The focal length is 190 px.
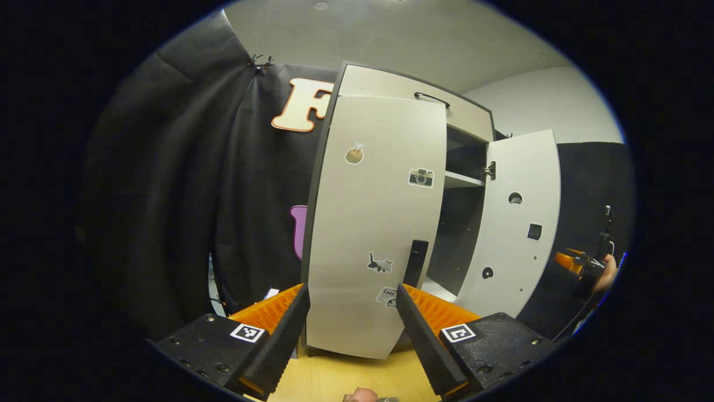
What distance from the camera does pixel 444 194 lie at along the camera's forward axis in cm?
69.0

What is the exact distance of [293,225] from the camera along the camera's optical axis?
0.731 metres

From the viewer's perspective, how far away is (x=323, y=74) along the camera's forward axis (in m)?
0.693

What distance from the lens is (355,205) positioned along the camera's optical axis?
375 millimetres

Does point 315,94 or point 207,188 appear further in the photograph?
point 315,94

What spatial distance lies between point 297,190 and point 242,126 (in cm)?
40.3

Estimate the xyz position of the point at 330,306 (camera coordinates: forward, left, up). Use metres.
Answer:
(0.372, 0.061, -0.280)

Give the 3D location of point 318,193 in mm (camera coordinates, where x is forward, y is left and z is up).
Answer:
(378, 78, 19)

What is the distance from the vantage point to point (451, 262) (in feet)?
1.831

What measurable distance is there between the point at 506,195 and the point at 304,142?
733 mm

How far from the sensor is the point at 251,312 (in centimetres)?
8.1

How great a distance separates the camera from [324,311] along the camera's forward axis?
372 mm

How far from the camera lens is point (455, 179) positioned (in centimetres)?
48.5

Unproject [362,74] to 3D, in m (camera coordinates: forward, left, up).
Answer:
(0.394, -0.017, 0.387)

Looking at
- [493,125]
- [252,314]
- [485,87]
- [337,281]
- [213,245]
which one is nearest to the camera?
[252,314]

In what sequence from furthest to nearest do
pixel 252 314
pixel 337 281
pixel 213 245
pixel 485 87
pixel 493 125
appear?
pixel 485 87 > pixel 213 245 > pixel 493 125 > pixel 337 281 > pixel 252 314

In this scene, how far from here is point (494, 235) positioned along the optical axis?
1.302 feet

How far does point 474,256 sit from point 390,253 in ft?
0.967

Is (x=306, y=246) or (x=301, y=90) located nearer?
(x=306, y=246)

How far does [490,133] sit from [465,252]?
443 mm

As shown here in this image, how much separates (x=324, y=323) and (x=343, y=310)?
0.242ft

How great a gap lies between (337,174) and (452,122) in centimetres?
36.8
